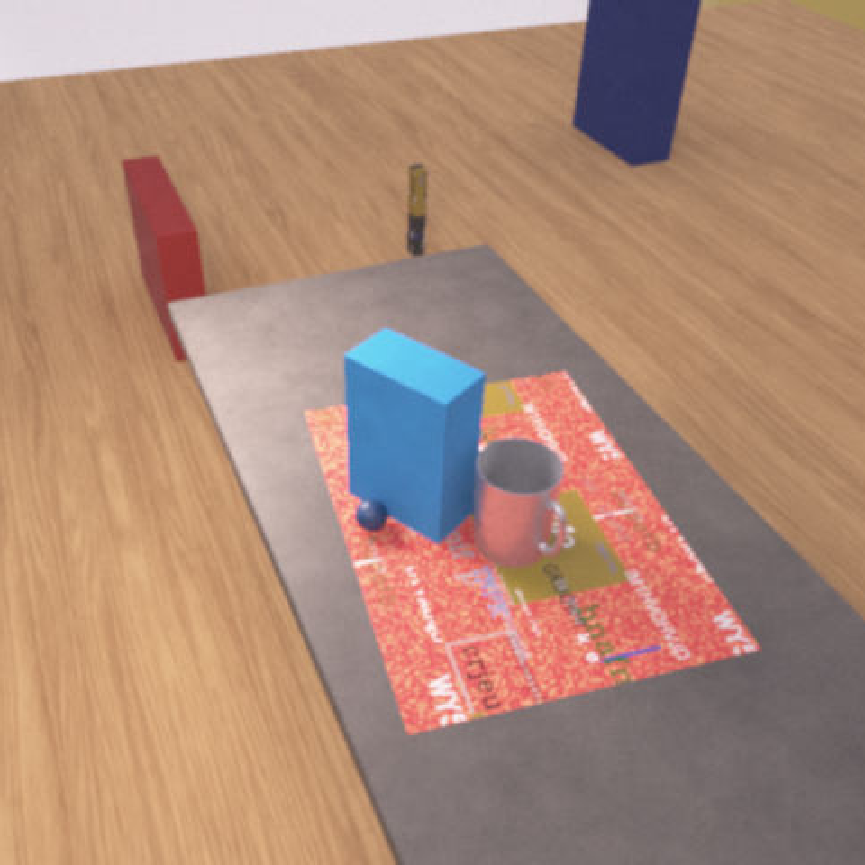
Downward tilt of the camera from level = 39°
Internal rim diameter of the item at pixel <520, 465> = 9.4 cm
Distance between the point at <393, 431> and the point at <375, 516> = 11.1 cm
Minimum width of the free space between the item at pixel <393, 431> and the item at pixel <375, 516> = 0.7 cm
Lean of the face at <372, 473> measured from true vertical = 0°
